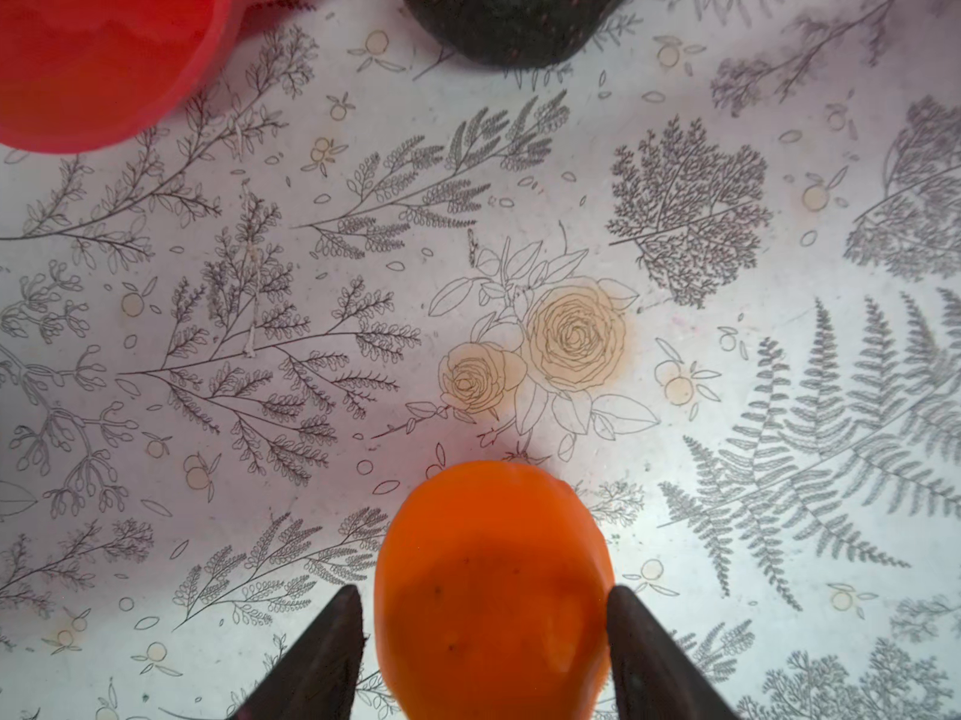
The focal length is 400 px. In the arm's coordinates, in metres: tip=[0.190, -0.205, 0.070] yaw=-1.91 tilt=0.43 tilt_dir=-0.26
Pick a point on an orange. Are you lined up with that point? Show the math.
Orange: at (488, 593)
Spot straight below the gripper: (483, 608)
Gap right in the image ≈ 0.001 m
Gap up in the image ≈ 0.003 m
Image right, in the arm's axes = (cos(yaw), sin(yaw)) = (cos(-1.91), sin(-1.91)) = (-0.333, -0.943)
Image up, in the arm's axes = (-sin(yaw), cos(yaw)) = (0.943, -0.333)
Move = gap right × image right + gap up × image up = 0.001 × (-0.333, -0.943) + 0.003 × (0.943, -0.333) = (0.002, -0.002) m
Goal = tip + move = (0.190, -0.205) + (0.002, -0.002) = (0.192, -0.207) m
Length of the move = √(0.002² + (-0.002)²) = 0.003 m
Lined up (within 0.02 m)? 0.003 < 0.02, so yes
